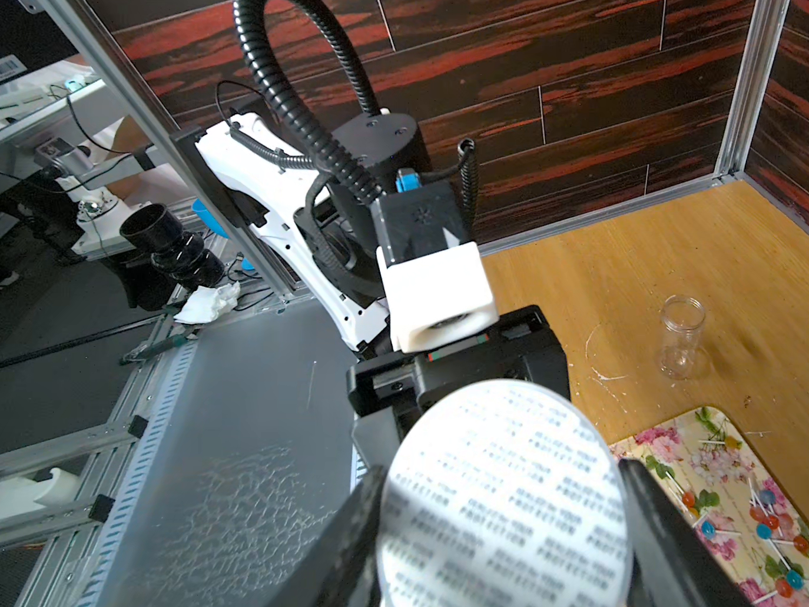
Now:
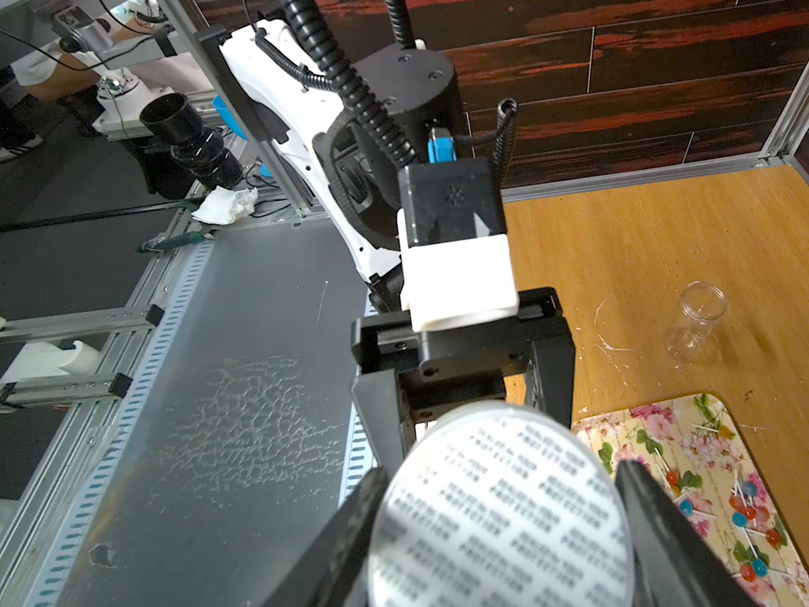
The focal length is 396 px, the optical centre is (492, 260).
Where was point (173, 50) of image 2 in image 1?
[152, 164]
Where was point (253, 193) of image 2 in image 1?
[235, 287]
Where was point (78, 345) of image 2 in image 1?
[55, 473]
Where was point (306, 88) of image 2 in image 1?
[283, 169]
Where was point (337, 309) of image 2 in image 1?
[327, 387]
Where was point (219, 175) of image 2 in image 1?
[201, 275]
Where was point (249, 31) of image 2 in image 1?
[224, 126]
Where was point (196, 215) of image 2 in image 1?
[179, 317]
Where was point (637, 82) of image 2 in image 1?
[587, 128]
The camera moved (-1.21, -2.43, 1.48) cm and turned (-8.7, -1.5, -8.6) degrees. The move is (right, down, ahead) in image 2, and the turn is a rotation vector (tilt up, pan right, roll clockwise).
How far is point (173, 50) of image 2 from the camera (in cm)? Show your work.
Match in image 1: (152, 164)
Lens distortion: small, but non-square pixels can throw off triangulation
Depth ≈ 68.8 cm
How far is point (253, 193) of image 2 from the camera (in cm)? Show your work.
Match in image 1: (235, 287)
Lens distortion: small
With the camera's turn undone = (235, 287) rotated by (8.7, 1.5, 8.6) degrees = (251, 189)
Shift in y = 189 − 193 = -4 px, too small to triangulate
Depth ≈ 84.8 cm
